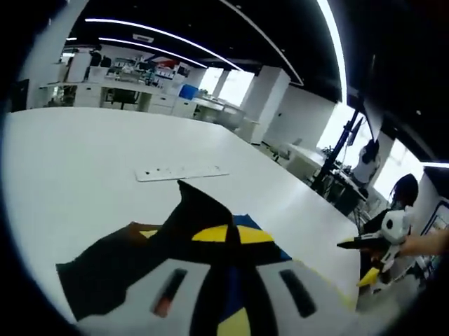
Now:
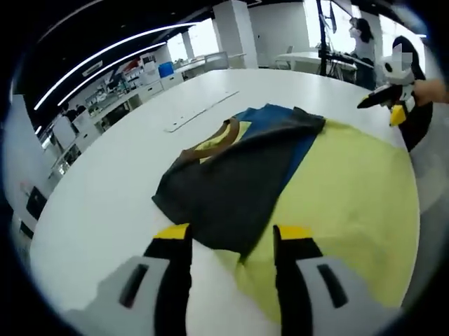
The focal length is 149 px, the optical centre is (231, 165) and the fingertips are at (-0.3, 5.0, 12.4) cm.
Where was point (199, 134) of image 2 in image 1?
[160, 209]
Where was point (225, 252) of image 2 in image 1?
out of view
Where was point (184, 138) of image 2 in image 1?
[143, 202]
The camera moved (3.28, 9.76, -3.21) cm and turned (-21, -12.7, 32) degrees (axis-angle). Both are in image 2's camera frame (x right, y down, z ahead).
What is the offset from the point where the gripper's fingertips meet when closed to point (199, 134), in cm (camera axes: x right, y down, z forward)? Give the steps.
Match in image 1: (160, 209)
Lens distortion: too large to triangulate
Estimated depth ≈ 32.2 cm
Right of the camera ≈ -7.0 cm
Down from the camera ≈ -7.1 cm
Offset = (right, down, depth) - fingertips = (-7.0, -7.1, 32.2) - (-0.3, 5.0, 12.4) = (-6.7, -12.1, 19.8) cm
Would closing now pinch that exact spot? no
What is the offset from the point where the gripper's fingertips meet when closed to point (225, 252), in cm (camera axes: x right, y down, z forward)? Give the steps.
Match in image 1: out of view, so can't triangulate
Estimated depth ≈ 13.7 cm
Right of the camera ≈ -0.6 cm
Down from the camera ≈ 9.1 cm
Offset = (right, down, depth) - fingertips = (-0.6, 9.1, 13.7) - (-0.3, 5.0, 12.4) = (-0.3, 4.1, 1.3) cm
Would closing now pinch that exact spot? no
